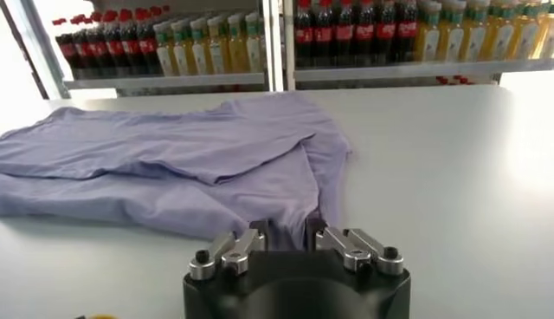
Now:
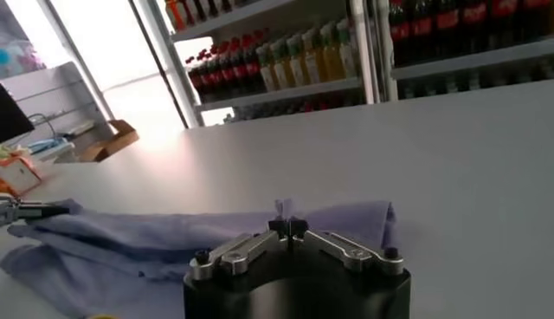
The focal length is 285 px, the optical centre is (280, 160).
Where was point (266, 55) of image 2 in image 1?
[164, 34]
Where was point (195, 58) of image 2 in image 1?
[67, 21]
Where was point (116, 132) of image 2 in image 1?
out of view
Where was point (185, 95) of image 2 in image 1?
[48, 67]
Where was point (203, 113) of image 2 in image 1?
[75, 92]
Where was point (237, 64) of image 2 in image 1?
[127, 38]
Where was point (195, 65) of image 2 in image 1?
[67, 30]
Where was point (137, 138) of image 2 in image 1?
out of view
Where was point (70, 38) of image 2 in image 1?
out of view
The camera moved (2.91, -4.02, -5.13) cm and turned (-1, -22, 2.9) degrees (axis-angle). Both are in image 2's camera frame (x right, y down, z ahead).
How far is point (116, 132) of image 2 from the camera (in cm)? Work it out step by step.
Same point in image 1: out of view, so can't triangulate
Estimated depth ≈ 299.4 cm
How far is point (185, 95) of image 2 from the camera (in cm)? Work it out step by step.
Same point in image 1: (48, 67)
Lens distortion: small
Corrected for the turn = (48, 67) rotated by (1, 22, -2.9) degrees = (188, 87)
Shift in y = 87 - 95 = -8 px, too small to triangulate
Estimated depth ≈ 231.4 cm
